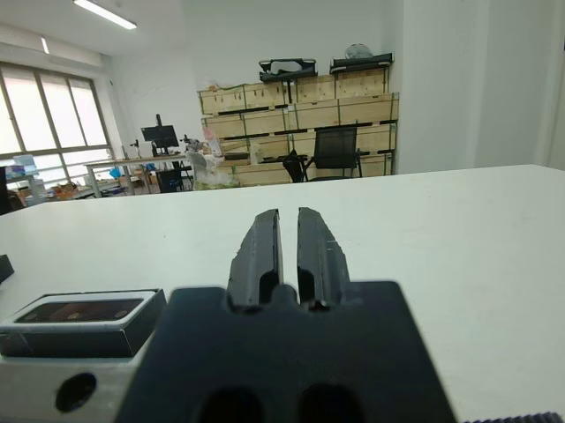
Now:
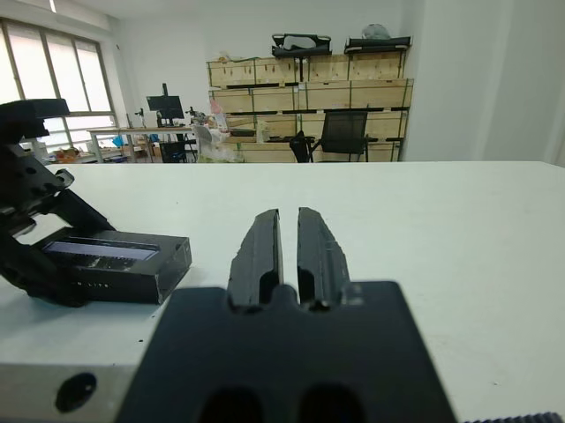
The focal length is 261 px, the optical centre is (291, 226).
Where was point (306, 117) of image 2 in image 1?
[298, 137]
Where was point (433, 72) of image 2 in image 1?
[417, 85]
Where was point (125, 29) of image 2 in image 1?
[118, 65]
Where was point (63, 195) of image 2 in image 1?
moved
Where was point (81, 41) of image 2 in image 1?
[75, 79]
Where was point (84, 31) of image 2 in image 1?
[77, 69]
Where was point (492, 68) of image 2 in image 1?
[473, 76]
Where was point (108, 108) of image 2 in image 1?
[104, 142]
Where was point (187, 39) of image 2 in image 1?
[178, 71]
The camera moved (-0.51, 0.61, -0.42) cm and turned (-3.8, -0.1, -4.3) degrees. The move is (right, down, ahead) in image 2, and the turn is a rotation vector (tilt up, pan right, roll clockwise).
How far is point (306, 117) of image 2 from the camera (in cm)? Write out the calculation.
Match in image 1: (298, 137)
Lens distortion: small
Without the rotation = (298, 137) rotated by (3.8, 0.1, 4.3) degrees = (306, 118)
Parallax in y = 118 - 117 = 1 px, too small to triangulate
Depth ≈ 270.5 cm
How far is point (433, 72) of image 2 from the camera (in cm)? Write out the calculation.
Match in image 1: (417, 85)
Lens distortion: small
Without the rotation = (417, 85) rotated by (3.8, 0.1, 4.3) degrees = (434, 72)
Parallax in x = 434 - 433 = 1 px, too small to triangulate
Depth ≈ 217.7 cm
